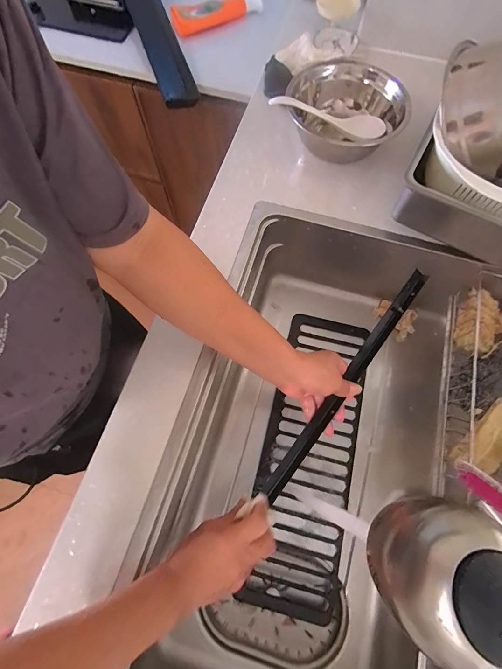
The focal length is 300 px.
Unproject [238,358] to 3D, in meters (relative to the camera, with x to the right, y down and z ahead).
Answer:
(-0.016, 0.030, 0.386)

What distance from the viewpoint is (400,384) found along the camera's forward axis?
70.4 centimetres

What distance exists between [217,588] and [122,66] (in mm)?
1097

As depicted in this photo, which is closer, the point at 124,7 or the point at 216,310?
the point at 216,310

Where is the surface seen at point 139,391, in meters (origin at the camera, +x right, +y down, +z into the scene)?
(-0.149, 0.076, 0.406)

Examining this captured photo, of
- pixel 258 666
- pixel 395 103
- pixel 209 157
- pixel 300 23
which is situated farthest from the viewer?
pixel 209 157

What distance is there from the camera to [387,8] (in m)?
0.615

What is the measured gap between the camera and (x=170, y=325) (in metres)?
0.421

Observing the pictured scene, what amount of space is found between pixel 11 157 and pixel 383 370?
28.09 inches

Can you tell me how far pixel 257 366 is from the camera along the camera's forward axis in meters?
0.388

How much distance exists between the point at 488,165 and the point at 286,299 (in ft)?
1.277

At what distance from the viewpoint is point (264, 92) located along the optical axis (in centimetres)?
59.0

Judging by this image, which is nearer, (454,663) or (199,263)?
(454,663)

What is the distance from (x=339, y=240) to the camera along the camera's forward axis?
0.537m

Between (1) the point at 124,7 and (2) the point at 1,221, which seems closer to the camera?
(2) the point at 1,221

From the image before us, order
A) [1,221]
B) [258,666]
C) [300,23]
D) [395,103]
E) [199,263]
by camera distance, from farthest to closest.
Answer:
1. [300,23]
2. [395,103]
3. [258,666]
4. [199,263]
5. [1,221]

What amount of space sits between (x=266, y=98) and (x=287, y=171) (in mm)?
169

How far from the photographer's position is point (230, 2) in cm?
75.2

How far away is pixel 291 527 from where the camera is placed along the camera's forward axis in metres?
0.537

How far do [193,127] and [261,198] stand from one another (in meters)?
0.525

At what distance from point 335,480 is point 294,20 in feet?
3.383

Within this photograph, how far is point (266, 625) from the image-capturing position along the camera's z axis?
50.3 cm

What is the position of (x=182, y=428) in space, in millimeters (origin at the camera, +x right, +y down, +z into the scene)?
(-92, 126, 406)
